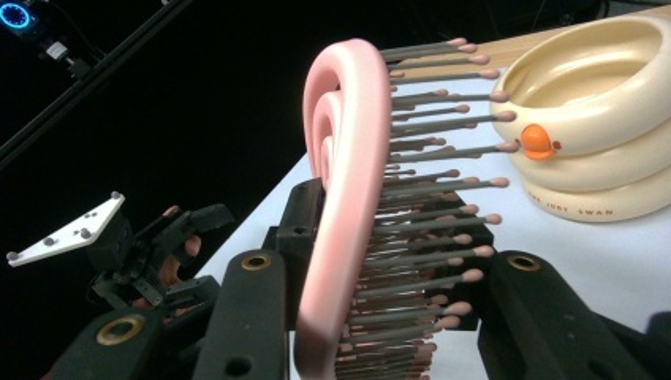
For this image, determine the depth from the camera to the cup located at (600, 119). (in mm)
174
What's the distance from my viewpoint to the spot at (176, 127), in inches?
42.0
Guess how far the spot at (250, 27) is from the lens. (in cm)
112.2
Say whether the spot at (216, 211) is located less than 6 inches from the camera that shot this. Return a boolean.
False
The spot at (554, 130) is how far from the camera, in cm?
18.6
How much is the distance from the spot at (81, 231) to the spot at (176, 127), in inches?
34.2
